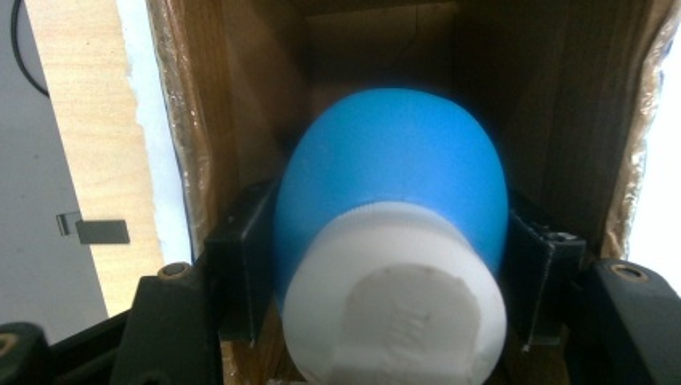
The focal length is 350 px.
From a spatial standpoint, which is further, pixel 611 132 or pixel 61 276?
pixel 61 276

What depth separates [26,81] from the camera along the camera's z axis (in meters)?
0.916

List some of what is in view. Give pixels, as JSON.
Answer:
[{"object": "white cap", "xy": [394, 295]}, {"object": "blue bottle", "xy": [394, 199]}]

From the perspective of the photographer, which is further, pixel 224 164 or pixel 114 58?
pixel 114 58

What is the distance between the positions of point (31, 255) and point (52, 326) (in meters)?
0.259

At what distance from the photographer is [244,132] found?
110mm

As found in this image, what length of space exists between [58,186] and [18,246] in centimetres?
25.9

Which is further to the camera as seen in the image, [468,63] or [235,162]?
[468,63]

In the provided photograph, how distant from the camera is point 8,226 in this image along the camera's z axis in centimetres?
103.9

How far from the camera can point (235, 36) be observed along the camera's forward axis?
10.2cm

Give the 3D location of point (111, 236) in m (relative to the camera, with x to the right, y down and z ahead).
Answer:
(-0.192, 0.037, 0.289)

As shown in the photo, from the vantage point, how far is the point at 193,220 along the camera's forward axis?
2.90 inches

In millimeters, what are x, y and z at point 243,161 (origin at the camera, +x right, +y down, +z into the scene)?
(-26, -8, 91)

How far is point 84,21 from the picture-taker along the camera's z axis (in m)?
0.246

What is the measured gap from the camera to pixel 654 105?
0.067 meters

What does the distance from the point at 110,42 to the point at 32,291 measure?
1255 mm

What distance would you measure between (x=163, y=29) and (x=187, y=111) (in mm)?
17

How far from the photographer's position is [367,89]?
8.91 inches
